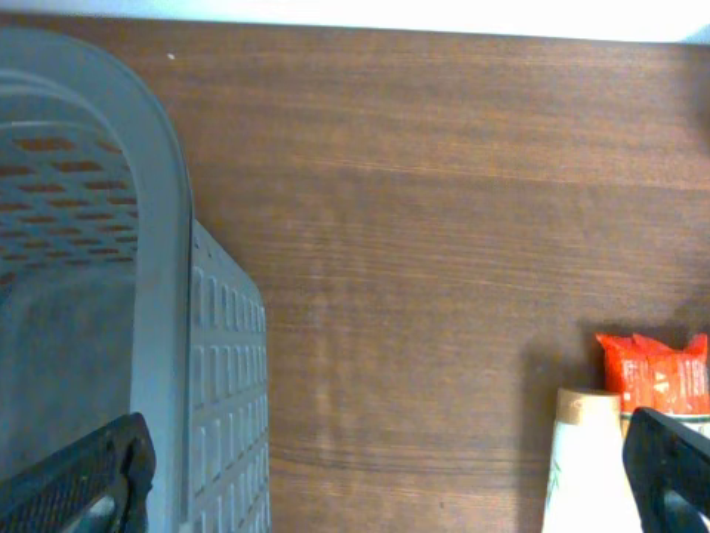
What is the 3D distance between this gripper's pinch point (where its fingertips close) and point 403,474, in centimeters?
34.6

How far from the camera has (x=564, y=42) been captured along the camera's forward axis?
46.0 cm

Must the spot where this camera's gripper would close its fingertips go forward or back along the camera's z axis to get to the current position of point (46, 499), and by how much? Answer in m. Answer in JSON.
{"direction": "back", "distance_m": 0.024}

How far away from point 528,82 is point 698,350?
287 mm

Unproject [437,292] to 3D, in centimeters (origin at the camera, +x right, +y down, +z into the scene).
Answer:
(7.5, 2.3, 43.1)

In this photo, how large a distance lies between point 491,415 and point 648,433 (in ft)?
1.133

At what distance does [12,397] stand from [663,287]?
586 millimetres

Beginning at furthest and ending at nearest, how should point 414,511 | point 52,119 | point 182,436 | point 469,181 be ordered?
point 469,181 → point 414,511 → point 52,119 → point 182,436

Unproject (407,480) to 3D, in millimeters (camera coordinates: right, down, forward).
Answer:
(45, 182, 406)

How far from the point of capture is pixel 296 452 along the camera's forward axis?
16.50 inches

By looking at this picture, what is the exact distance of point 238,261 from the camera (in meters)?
0.453

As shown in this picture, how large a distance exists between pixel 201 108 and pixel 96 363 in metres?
0.257

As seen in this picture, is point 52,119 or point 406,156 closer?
point 52,119

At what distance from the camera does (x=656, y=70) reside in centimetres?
44.5

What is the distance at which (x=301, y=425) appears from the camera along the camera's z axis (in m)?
0.422

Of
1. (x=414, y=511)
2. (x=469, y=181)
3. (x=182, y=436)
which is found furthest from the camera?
(x=469, y=181)

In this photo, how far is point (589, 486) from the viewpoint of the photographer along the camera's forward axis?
0.362m

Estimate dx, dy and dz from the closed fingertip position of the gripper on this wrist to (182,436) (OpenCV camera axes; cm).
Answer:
(-6.3, 2.2, 6.6)

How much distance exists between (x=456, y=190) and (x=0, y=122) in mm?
336

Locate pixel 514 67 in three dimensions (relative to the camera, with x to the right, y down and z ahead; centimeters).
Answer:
(15.7, -19.6, 46.0)

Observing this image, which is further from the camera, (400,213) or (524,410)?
(400,213)

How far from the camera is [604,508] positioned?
36.1 cm

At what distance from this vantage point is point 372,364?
42.5cm

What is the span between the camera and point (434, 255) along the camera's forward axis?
437mm

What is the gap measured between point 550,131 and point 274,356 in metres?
0.333

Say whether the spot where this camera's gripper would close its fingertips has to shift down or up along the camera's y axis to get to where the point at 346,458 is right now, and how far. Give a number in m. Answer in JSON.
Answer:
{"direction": "down", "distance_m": 0.131}

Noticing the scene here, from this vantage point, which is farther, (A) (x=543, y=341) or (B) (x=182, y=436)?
(A) (x=543, y=341)
